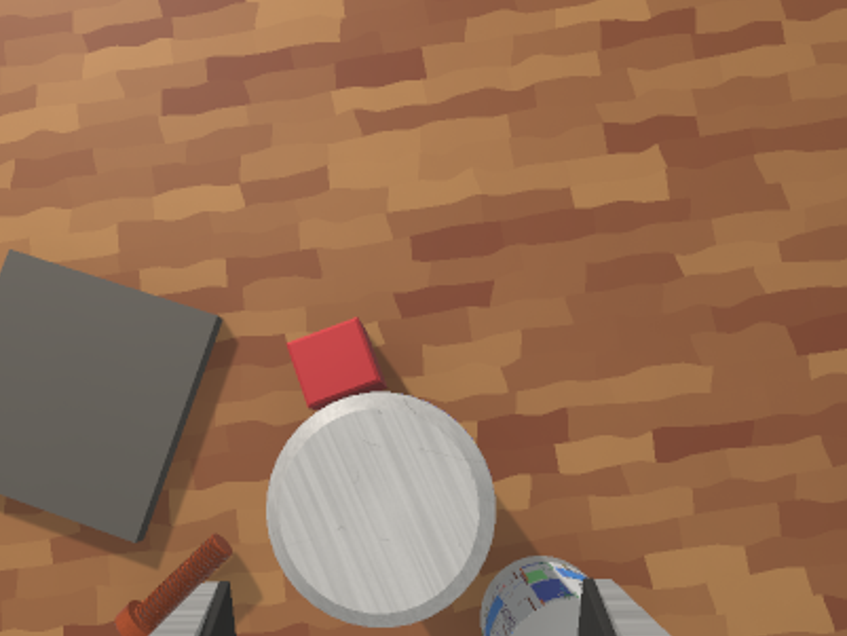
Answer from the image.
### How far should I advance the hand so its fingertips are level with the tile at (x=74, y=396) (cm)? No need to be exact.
16 cm.

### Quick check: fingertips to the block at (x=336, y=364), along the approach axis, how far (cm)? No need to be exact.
13 cm.

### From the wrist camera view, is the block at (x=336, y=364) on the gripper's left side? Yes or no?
Yes.

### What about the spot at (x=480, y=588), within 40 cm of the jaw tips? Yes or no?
Yes.

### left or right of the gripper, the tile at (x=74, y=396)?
Left.

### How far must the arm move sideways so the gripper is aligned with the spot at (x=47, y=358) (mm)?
153 mm left.

